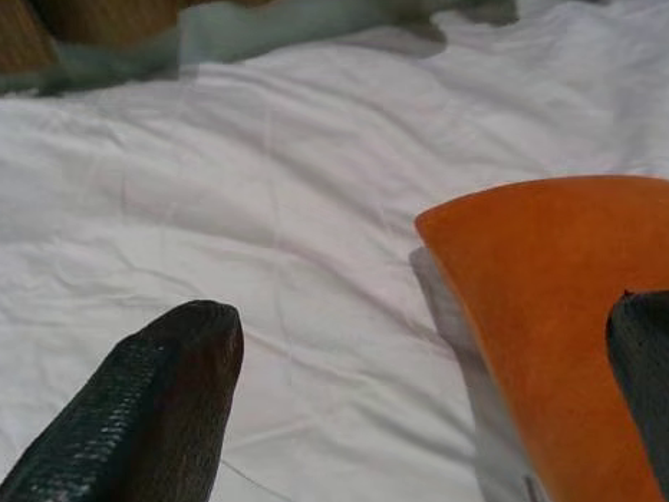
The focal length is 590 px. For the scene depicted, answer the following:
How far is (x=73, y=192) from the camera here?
0.640 meters

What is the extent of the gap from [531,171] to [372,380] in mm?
292

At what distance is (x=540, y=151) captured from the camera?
0.583 meters

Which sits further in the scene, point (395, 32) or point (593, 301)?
point (395, 32)

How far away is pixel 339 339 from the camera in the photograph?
1.408 ft

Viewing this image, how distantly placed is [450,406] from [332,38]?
0.647 m

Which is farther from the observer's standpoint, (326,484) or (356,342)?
(356,342)

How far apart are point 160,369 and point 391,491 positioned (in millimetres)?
296

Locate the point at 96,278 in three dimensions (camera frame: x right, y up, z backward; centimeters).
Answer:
(-20.9, -2.5, -53.0)

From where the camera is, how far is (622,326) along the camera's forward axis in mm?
94

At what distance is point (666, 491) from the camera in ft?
0.259

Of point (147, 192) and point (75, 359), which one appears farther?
point (147, 192)

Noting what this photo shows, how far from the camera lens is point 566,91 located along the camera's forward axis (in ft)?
2.170

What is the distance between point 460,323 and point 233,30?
1.988 ft

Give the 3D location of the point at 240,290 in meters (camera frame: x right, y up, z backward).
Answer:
(-0.077, -0.033, -0.487)

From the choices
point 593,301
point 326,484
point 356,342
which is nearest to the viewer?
point 593,301

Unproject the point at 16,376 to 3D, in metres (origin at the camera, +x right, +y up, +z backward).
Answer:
(-0.241, -0.096, -0.458)

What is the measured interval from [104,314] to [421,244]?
0.273 meters

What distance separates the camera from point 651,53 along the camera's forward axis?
69.5 centimetres

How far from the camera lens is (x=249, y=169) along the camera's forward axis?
61.9 cm

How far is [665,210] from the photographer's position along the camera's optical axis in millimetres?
344

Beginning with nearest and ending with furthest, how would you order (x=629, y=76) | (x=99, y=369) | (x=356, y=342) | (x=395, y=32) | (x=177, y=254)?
(x=99, y=369) → (x=356, y=342) → (x=177, y=254) → (x=629, y=76) → (x=395, y=32)

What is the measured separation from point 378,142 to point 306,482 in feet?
1.292
